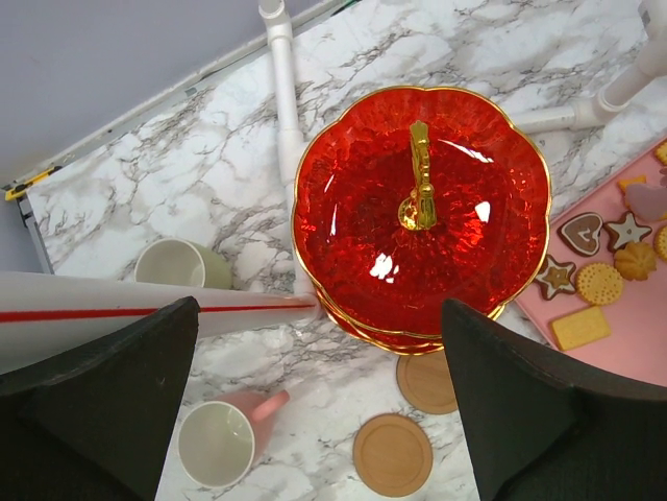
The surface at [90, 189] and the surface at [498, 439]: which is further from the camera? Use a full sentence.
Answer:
Of the surface at [90, 189] and the surface at [498, 439], the one farther from the camera is the surface at [90, 189].
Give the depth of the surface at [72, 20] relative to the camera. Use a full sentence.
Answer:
In this image, the depth of the surface at [72, 20] is roughly 43.2 cm.
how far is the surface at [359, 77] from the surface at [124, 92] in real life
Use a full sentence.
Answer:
Going straight from the surface at [124, 92] to the surface at [359, 77] covers 32.1 cm.
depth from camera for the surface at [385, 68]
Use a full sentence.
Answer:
The distance from the camera to the surface at [385, 68] is 52.8 cm.
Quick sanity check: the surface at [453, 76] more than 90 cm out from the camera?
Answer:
no
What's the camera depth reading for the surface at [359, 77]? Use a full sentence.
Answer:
In this image, the depth of the surface at [359, 77] is roughly 53.2 cm.
